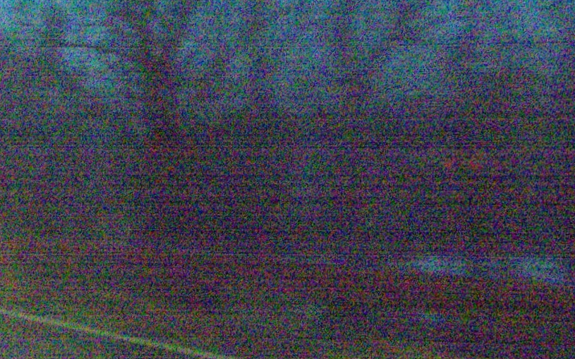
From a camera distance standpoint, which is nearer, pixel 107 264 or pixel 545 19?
pixel 107 264

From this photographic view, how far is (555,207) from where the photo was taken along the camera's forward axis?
35655 millimetres

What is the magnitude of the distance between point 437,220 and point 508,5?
41.9ft

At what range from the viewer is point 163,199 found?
3434 cm

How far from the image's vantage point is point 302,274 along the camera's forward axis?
44.1 m

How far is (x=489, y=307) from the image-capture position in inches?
1419

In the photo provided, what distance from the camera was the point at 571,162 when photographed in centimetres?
3759

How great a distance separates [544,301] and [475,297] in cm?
676

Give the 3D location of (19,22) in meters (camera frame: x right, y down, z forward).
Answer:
(-14.31, -8.25, 35.72)

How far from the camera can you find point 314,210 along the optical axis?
47060 mm

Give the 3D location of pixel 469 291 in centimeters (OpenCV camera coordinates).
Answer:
(797, 490, 3441)

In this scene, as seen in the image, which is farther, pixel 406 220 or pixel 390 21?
pixel 406 220

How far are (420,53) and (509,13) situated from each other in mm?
7972

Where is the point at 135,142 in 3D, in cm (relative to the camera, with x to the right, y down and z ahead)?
(-767, -178, 3473)

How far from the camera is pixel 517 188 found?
33570 mm

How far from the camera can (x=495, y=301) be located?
119 feet

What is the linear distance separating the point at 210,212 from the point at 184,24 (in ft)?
31.6

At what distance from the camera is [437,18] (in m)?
41.3

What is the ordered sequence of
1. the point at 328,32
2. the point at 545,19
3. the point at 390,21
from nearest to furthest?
the point at 390,21 < the point at 328,32 < the point at 545,19

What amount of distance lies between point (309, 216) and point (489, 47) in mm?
17544

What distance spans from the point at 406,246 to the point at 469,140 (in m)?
7.50

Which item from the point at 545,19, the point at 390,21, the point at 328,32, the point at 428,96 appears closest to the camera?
the point at 390,21

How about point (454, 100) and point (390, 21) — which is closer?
point (390, 21)
